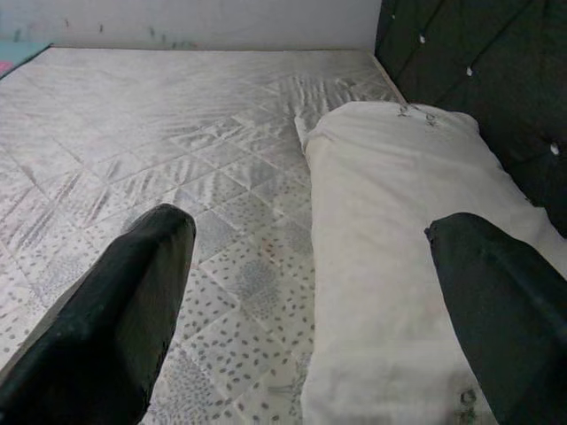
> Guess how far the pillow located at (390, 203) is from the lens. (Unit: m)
0.465
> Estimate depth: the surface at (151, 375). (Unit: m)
0.074
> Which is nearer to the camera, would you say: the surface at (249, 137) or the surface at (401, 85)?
surface at (249, 137)
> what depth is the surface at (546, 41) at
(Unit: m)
0.544
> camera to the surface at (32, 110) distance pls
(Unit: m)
0.984
